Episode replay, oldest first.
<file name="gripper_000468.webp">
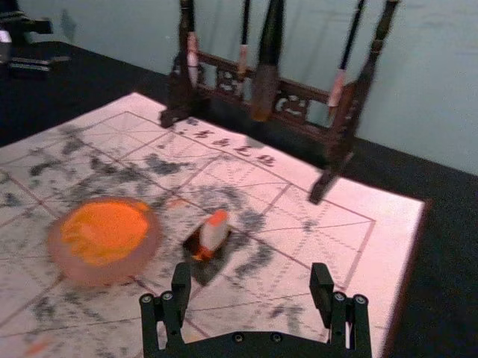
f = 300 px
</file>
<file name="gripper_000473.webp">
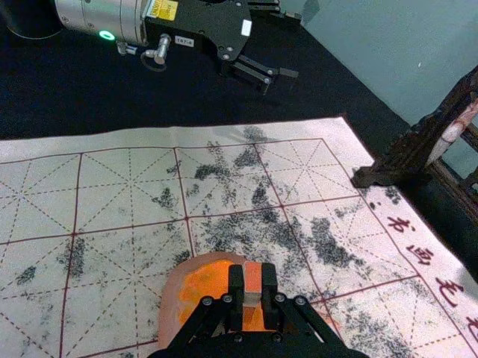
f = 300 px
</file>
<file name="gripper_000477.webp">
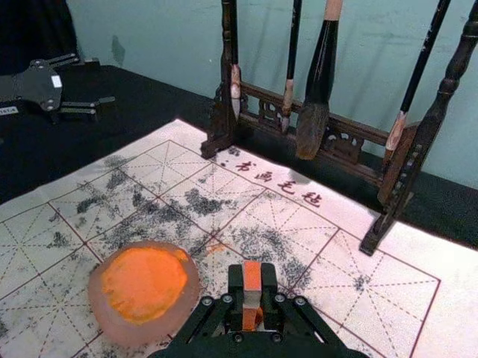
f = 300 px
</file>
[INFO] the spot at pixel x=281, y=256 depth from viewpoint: 298mm
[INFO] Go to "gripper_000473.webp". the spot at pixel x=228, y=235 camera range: 274mm
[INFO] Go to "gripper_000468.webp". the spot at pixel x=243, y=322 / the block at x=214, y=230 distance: 83mm
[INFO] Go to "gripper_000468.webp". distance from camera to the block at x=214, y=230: 202mm
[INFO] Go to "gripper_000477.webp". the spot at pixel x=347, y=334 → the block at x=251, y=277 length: 139mm
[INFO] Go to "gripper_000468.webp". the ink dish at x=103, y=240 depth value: 259mm
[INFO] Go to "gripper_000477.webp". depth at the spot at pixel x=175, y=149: 460mm
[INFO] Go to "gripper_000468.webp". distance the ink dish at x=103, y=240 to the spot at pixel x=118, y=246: 16mm
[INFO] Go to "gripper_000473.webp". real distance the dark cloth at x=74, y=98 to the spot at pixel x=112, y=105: 51mm
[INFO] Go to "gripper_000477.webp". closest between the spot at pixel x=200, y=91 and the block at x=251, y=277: the block at x=251, y=277
